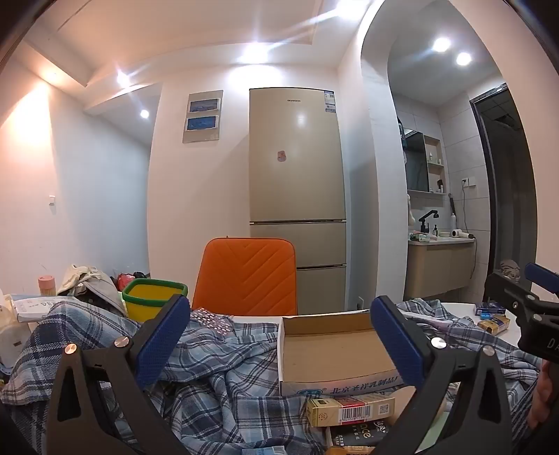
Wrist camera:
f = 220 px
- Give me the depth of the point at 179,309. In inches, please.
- 3.6 inches
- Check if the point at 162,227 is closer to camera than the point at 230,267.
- no
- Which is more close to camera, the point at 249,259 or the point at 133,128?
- the point at 249,259
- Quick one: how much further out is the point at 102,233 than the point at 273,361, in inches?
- 73.7 inches
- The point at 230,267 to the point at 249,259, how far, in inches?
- 2.9 inches
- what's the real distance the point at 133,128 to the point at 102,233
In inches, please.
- 62.0 inches
